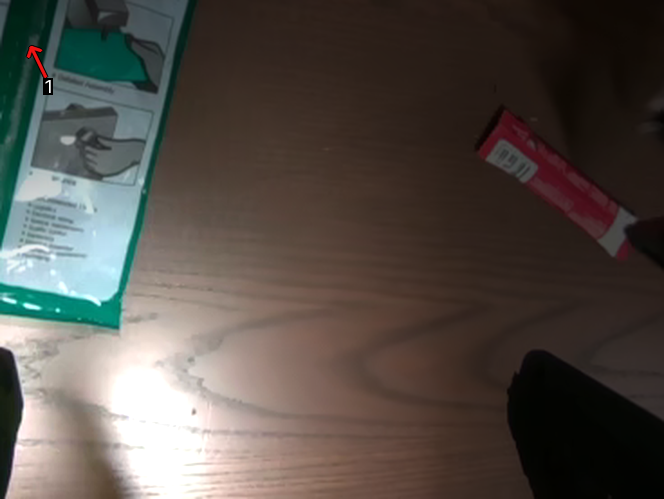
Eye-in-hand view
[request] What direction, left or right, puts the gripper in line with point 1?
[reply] left
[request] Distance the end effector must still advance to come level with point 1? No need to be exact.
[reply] approximately 19 cm
